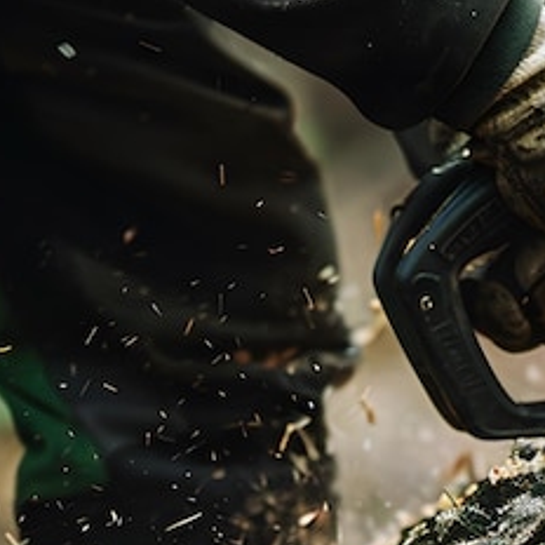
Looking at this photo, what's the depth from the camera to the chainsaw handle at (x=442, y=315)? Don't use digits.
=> One hundred eight centimetres.
